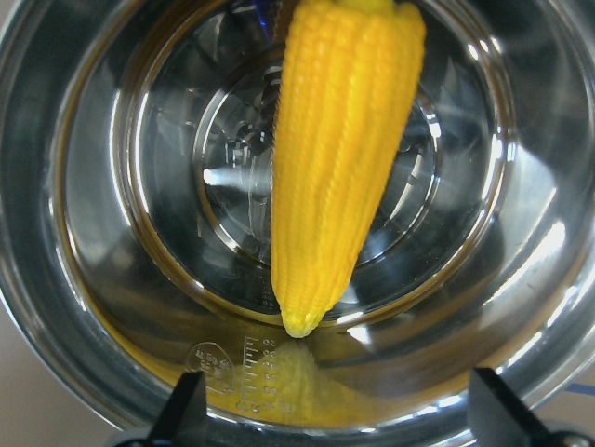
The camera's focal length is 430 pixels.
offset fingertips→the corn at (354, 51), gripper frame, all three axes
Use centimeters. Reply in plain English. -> 0.7 cm right, 12.0 cm up and 0.8 cm forward to reach the corn at (354, 51).
